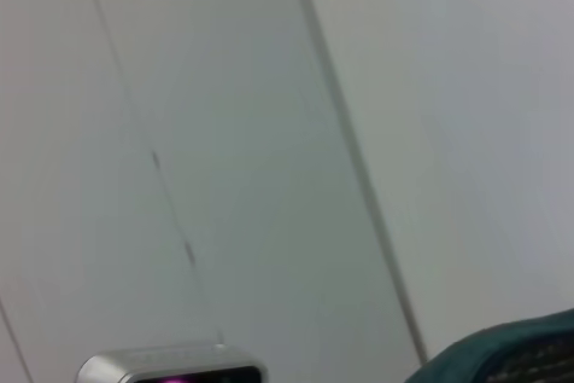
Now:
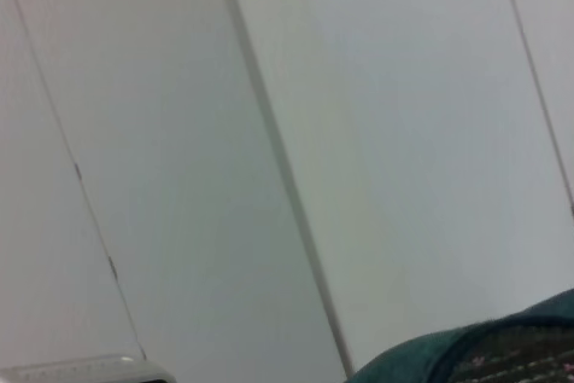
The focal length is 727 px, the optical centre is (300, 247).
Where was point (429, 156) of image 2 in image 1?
[506, 138]
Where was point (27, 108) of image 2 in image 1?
[107, 100]
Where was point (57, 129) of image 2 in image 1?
[135, 120]
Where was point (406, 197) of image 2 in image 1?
[482, 180]
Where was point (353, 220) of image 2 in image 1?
[427, 204]
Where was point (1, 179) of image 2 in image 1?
[85, 169]
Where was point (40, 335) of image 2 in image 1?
[123, 318]
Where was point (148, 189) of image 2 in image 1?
[223, 176]
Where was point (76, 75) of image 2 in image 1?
[153, 67]
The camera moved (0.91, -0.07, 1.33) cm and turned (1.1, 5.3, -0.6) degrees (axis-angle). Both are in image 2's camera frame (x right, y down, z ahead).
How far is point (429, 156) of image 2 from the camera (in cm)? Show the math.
In image 1: (506, 138)
Lens distortion: small
Corrected for the turn = (506, 138) rotated by (-1.1, -5.3, 0.6) degrees = (436, 156)
Shift in x = 436 − 429 = 7 px, too small to triangulate
Depth ≈ 81.9 cm
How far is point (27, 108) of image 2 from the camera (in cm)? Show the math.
In image 1: (107, 100)
Lens distortion: small
Corrected for the turn = (107, 100) rotated by (-1.1, -5.3, 0.6) degrees = (35, 108)
Shift in x = 35 − 27 = 8 px, too small to triangulate
Depth ≈ 134.2 cm
